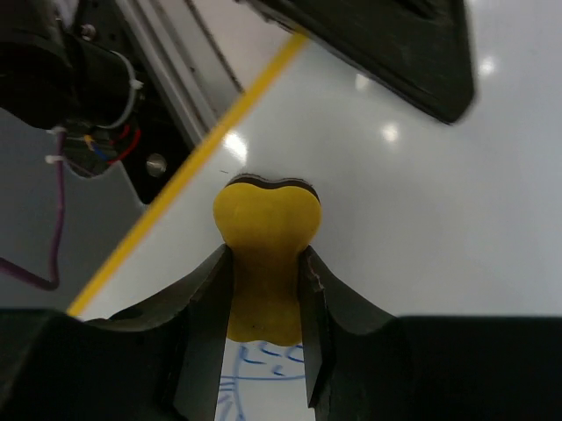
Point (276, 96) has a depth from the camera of 13.0cm.
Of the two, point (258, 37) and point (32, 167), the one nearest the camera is point (258, 37).
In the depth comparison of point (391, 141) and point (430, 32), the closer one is point (430, 32).
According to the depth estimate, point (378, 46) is 10.9cm from the camera.
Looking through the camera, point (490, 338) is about 3.3cm away.
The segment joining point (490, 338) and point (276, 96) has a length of 11.5cm.
